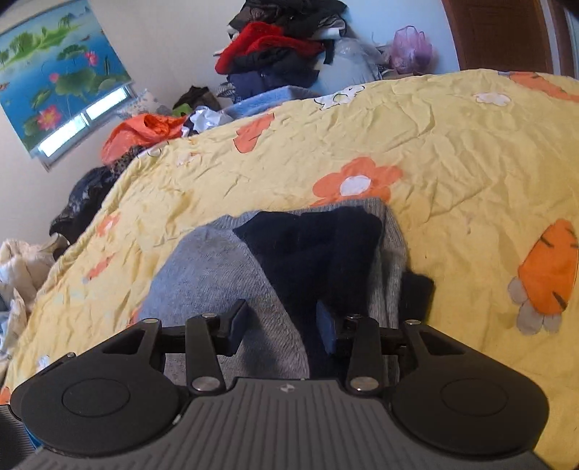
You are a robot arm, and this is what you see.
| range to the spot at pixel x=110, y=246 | 45 centimetres |
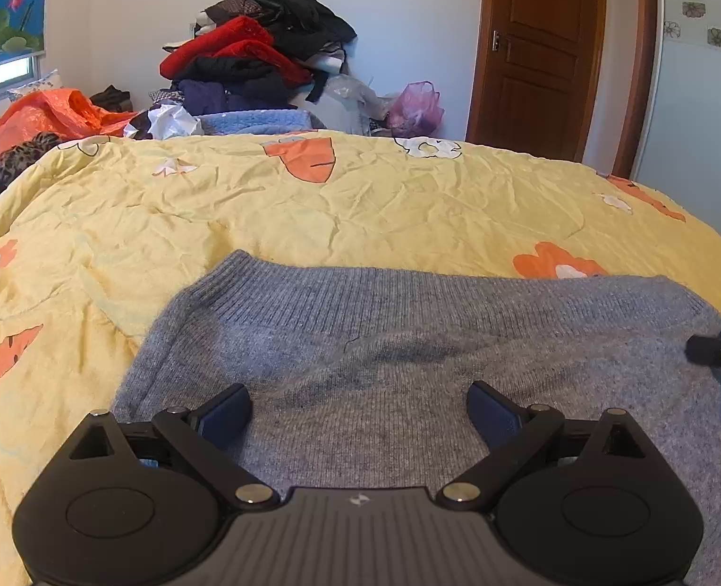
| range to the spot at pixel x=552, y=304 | 20 centimetres |
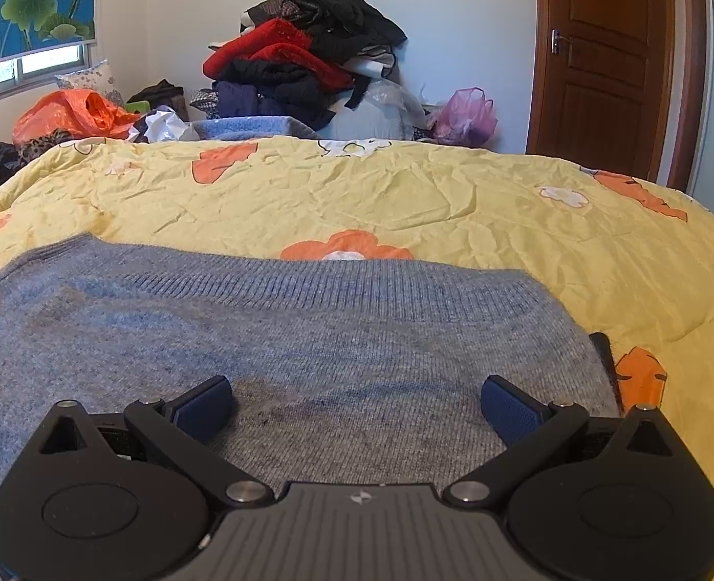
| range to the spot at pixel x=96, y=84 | 161 centimetres |
